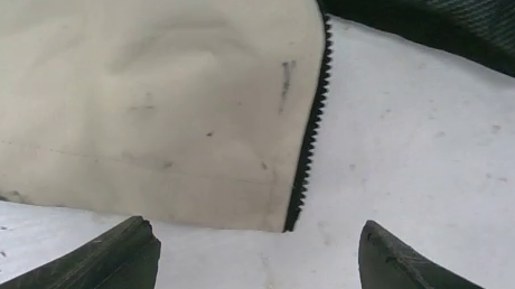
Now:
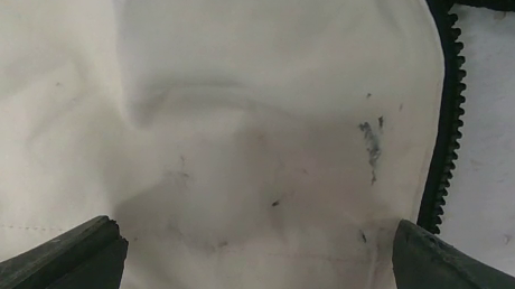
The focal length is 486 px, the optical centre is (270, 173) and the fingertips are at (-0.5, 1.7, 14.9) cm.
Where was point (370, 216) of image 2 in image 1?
[274, 147]
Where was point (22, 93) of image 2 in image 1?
[37, 29]
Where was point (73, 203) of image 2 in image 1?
[55, 126]
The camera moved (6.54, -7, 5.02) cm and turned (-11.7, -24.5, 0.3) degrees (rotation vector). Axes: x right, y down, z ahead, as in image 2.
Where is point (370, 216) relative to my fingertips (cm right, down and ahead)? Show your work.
In image 1: (274, 147)
Lens distortion: small
With the camera's turn undone = (274, 147) rotated by (11.7, 24.5, -0.3) degrees = (501, 34)
Shift in y = 34 - 216 = -182 px
Pixels from centre = 34 - 173 = -139 px
Depth = (focal length · move down - pixels from centre · move ahead) / shift = (486 · (-7) - (-139) · 5.02) / (-182) = (-3402 - (-697.78)) / (-182) = -2704.22 / (-182) = 14.9 cm
Right of the camera = (x - centre x) · depth / focal length = (370 - 270) · 14.9 / 486 = 3.1 cm
Down from the camera = (y - centre y) · depth / focal length = (216 - 173) · 14.9 / 486 = 1.3 cm
Offset = (right, down, depth) - fingertips = (3.1, 1.3, 14.9) - (-0.5, 1.7, 14.9) = (3.6, -0.4, 0.0) cm
Between the fingers? maybe
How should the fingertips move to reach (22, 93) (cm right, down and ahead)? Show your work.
In image 1: (37, 29)
Lens distortion: small
With the camera's turn undone = (37, 29) rotated by (11.7, 24.5, -0.3) degrees = (251, -66)
Shift in x = 251 - 22 = 229 px
Pixels from centre = 251 - 270 = -19 px
Depth = (focal length · move right - pixels from centre · move ahead) / shift = (486 · 6.54 - (-19) · 5.02) / 229 = (3178.44 - (-95.38)) / 229 = 3273.82 / 229 = 14.3 cm
Right of the camera = (x - centre x) · depth / focal length = (22 - 270) · 14.3 / 486 = -7.3 cm
Down from the camera = (y - centre y) · depth / focal length = (93 - 173) · 14.3 / 486 = -2.4 cm
Offset = (right, down, depth) - fingertips = (-7.3, -2.4, 14.3) - (-0.5, 1.7, 14.9) = (-6.8, -4.1, -0.6) cm
Between the fingers? no
